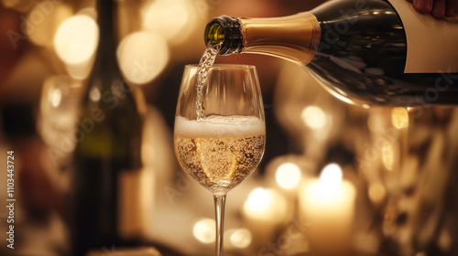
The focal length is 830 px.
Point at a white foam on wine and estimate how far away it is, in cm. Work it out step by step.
Location: (220, 126)
Opposite edges: (175, 127), (265, 126)
Apparent size = √((265 - 175)² + (127 - 126)²) = 90 px
Real size ≈ 7.8 cm
Distance = focal length × real size / apparent size = 830 × 7.8 / 90 = 71.9 cm
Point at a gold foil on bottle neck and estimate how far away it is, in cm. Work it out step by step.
Location: (283, 37)
Opposite edges: (242, 34), (319, 38)
Apparent size = √((319 - 242)² + (38 - 34)²) = 77 px
Real size ≈ 6.8 cm
Distance = focal length × real size / apparent size = 830 × 6.8 / 77 = 73.3 cm
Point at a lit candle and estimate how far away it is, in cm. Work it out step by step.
Location: (264, 213)
Opposite edges: (259, 244), (267, 189)
Apparent size = √((267 - 259)² + (244 - 189)²) = 56 px
Real size ≈ 6.0 cm
Distance = focal length × real size / apparent size = 830 × 6.0 / 56 = 88.9 cm
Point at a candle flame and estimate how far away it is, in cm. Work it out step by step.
Location: (331, 177)
Opposite edges: (325, 190), (336, 164)
Apparent size = √((336 - 325)² + (190 - 164)²) = 28 px
Real size ≈ 3.1 cm
Distance = focal length × real size / apparent size = 830 × 3.1 / 28 = 91.9 cm
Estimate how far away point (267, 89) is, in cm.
87.3
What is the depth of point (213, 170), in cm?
71.4
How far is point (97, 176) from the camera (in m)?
0.856
